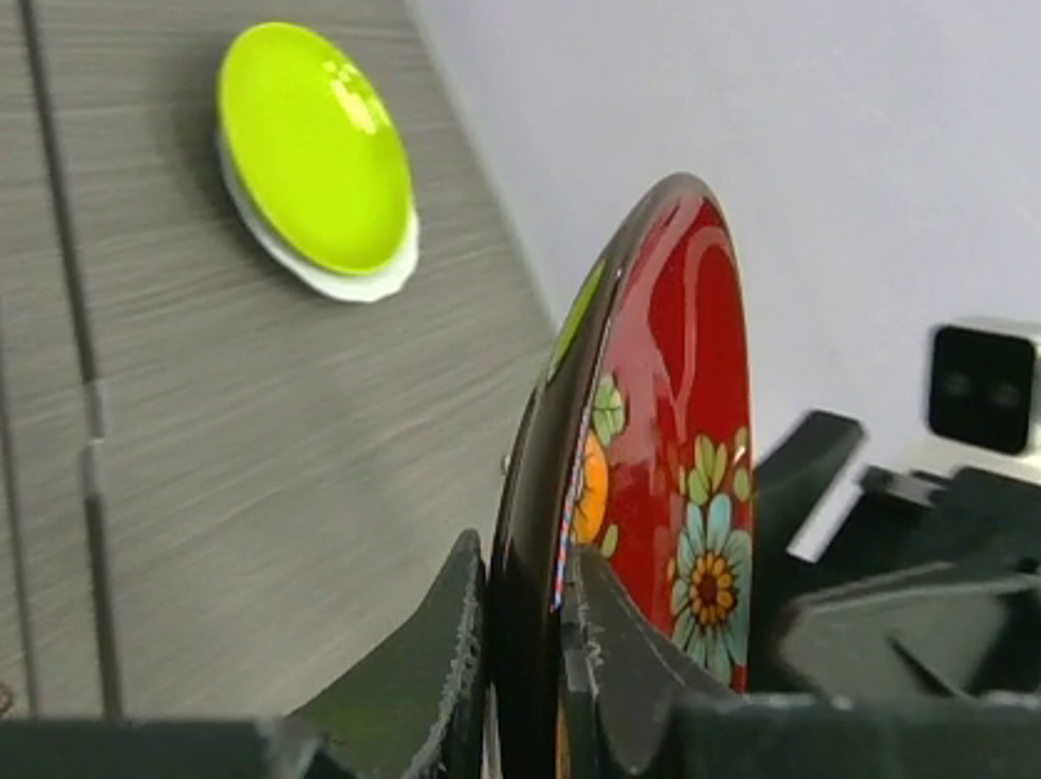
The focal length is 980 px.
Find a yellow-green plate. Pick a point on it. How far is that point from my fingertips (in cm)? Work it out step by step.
Where the fingertips would meet: pixel (530, 550), depth ≈ 14.9 cm
Yellow-green plate: pixel (315, 128), depth ≈ 59.5 cm
Forward = object depth − fingertip depth = 59.5 − 14.9 = 44.6 cm
Right of the fingertips ≈ -14.2 cm
Down from the fingertips ≈ -20.3 cm
Straight-line distance = √(forward² + right² + down²) = √(44.6² + (-14.2)² + (-20.3)²) = 51.0 cm
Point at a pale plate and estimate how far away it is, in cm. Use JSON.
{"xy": [364, 282], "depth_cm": 58.7}
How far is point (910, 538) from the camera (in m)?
0.304
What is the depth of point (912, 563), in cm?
29.5
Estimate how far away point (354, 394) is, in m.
0.579
